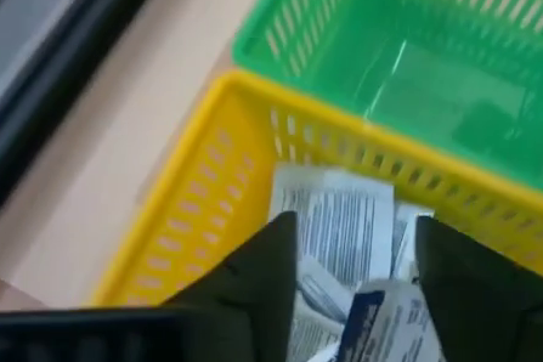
The arm's lateral step to align the jaws with the yellow bin at x=340, y=226 is 0.4 cm left.
The approach depth from the fingertips to the yellow bin at x=340, y=226 is about 3.9 cm.
